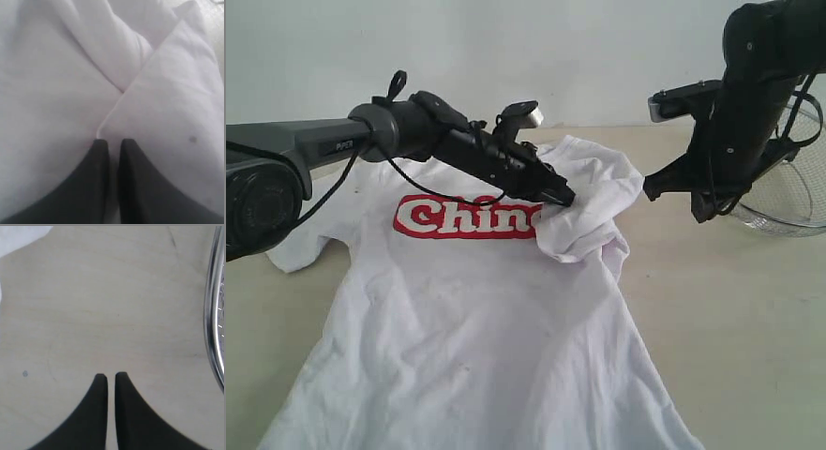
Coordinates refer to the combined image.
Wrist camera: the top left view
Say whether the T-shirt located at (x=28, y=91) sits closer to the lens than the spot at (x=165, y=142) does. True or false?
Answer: True
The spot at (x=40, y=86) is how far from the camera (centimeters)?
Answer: The range from the camera to the spot at (x=40, y=86) is 13.1 centimeters.
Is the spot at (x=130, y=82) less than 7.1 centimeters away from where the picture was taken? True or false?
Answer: False
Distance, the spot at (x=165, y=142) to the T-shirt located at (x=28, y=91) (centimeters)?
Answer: Taking depth into account, the spot at (x=165, y=142) and the T-shirt located at (x=28, y=91) are 7.7 centimeters apart.
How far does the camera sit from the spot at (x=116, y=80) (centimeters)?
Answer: Relative to the camera, the spot at (x=116, y=80) sits at a depth of 15.4 centimeters.
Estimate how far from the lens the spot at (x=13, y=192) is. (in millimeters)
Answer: Measured from the camera, the spot at (x=13, y=192) is 108 millimeters away.
